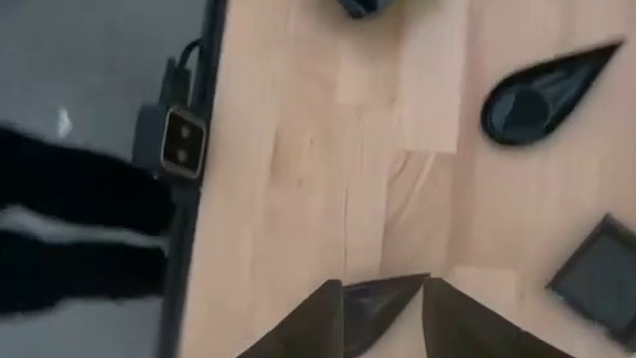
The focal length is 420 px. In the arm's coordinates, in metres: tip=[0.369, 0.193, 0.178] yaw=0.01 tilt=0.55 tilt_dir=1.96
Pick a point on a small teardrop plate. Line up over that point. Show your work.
Small teardrop plate: at (375, 310)
Going straight down, the gripper lands at: (420, 289)
Offset right in the image ≈ -0.029 m
Offset up in the image ≈ -0.014 m
Image right, in the arm's axes = (cos(yaw), sin(yaw)) = (cos(0.01), sin(0.01)) = (1.000, 0.010)
Image up, in the arm's axes = (-sin(yaw), cos(yaw)) = (-0.010, 1.000)
Move = offset right · image right + offset up · image up = -0.029 · (1.000, 0.010) + (-0.014) · (-0.010, 1.000) = (-0.029, -0.014) m
Goal = tip + move = (0.369, 0.193) + (-0.029, -0.014) = (0.340, 0.179) m
Distance to move = √((-0.029)² + (-0.014)²) = 0.032 m
Lined up to begin with (within 0.02 m)? 0.032 ≥ 0.02, so no
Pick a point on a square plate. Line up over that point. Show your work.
Square plate: at (617, 285)
Going straight down, the gripper lands at: (420, 289)
Offset right in the image ≈ 0.122 m
Offset up in the image ≈ 0.002 m
Image right, in the arm's axes = (cos(yaw), sin(yaw)) = (cos(0.01), sin(0.01)) = (1.000, 0.010)
Image up, in the arm's axes = (-sin(yaw), cos(yaw)) = (-0.010, 1.000)
Move = offset right · image right + offset up · image up = 0.122 · (1.000, 0.010) + 0.002 · (-0.010, 1.000) = (0.122, 0.003) m
Goal = tip + move = (0.369, 0.193) + (0.122, 0.003) = (0.491, 0.196) m
Distance to move = √(0.122² + 0.003²) = 0.122 m
Lined up to begin with (within 0.02 m)? 0.122 ≥ 0.02, so no
